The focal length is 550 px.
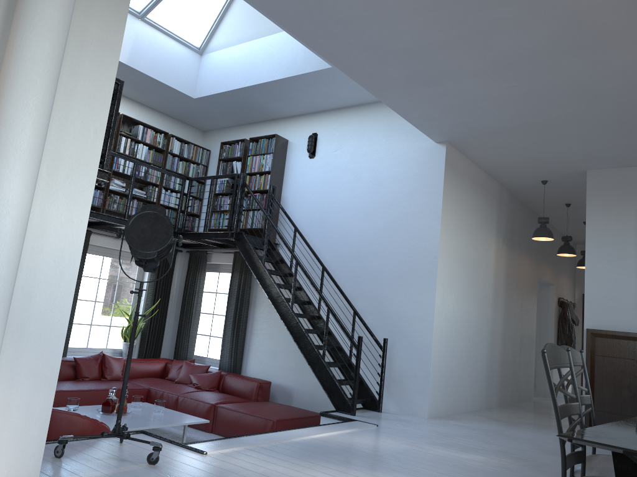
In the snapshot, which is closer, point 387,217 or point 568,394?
point 568,394

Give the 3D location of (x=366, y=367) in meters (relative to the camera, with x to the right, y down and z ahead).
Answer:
(0.59, 1.89, 6.85)

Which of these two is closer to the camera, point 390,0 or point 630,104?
point 390,0

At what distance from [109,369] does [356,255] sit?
368 centimetres

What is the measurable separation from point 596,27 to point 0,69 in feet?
12.9

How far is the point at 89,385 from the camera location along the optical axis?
6912 mm

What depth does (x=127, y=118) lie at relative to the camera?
831cm

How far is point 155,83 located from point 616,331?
688 centimetres

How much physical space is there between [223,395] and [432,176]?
3885 mm

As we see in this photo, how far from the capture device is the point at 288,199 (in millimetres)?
8218

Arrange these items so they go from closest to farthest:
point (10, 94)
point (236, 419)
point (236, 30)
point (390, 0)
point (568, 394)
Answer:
point (568, 394) < point (10, 94) < point (390, 0) < point (236, 419) < point (236, 30)

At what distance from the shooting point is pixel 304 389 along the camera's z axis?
7.32m

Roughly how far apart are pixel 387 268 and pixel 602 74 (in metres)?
3.30

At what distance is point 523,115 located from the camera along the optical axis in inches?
230

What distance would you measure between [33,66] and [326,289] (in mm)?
5089

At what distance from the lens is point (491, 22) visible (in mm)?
4193

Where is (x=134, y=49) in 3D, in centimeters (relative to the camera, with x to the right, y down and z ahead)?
(-248, -226, 744)

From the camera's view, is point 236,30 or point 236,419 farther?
point 236,30

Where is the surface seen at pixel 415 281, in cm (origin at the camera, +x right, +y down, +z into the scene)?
(118, 79, 670)

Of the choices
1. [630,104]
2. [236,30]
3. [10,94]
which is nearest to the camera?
[10,94]

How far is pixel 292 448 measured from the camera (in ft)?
13.3

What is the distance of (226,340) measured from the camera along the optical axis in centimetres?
821

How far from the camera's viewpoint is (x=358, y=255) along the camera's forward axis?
7274mm
